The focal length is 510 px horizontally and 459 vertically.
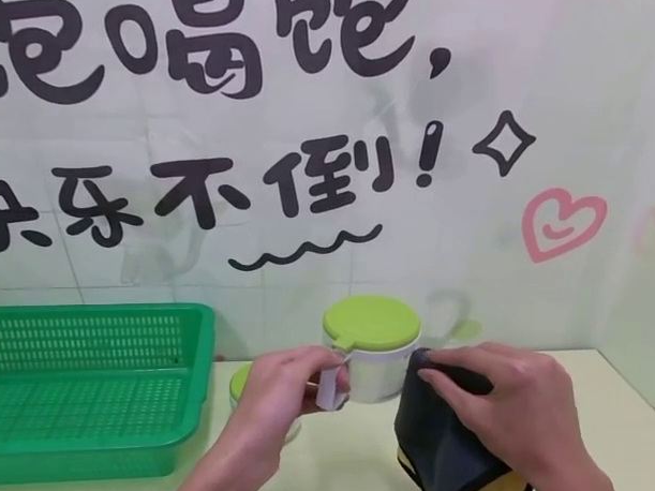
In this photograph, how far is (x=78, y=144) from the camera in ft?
1.862

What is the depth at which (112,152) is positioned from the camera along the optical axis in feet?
1.891

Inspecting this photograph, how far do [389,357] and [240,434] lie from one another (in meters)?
0.159

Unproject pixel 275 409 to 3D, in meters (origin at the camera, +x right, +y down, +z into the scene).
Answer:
(-0.036, 0.126, 0.345)

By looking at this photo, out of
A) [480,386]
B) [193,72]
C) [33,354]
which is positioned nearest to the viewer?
[480,386]

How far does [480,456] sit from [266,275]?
0.385 m

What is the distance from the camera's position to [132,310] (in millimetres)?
672

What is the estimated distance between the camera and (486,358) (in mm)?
372

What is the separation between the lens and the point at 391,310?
44.8 cm

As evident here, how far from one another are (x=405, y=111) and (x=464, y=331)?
1.169ft

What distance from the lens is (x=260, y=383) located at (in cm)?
37.0

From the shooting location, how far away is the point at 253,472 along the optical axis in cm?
33.8

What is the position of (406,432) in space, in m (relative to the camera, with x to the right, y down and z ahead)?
(0.075, 0.195, 0.470)

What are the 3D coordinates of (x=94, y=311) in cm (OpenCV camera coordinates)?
(-31.1, 9.7, 67.0)

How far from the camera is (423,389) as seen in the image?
434mm

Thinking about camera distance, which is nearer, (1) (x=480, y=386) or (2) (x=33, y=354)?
(1) (x=480, y=386)

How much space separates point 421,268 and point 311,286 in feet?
0.501

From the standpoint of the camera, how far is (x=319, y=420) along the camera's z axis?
63.6cm

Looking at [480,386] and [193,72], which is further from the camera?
[193,72]

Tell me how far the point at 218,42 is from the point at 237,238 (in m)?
0.239

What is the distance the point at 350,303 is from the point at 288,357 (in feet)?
0.280

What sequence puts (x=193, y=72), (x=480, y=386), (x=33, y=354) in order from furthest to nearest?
(x=33, y=354) → (x=193, y=72) → (x=480, y=386)
